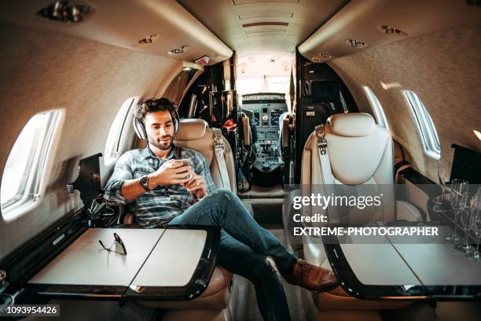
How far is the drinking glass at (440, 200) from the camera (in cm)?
249.6
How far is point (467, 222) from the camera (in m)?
1.92
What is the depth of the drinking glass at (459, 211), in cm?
203.5
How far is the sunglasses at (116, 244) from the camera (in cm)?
199.5
